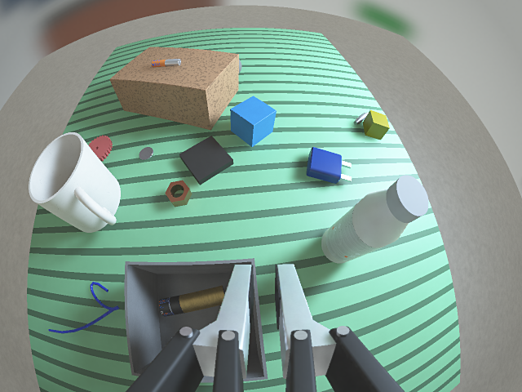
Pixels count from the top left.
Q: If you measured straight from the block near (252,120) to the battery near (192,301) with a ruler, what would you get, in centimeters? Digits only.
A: 21
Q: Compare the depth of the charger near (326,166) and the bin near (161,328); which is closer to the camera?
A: bin
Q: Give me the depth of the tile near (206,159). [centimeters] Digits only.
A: 25
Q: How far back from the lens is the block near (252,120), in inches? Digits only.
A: 10
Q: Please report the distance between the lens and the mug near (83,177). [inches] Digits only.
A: 6
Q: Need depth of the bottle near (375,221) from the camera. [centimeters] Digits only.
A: 14
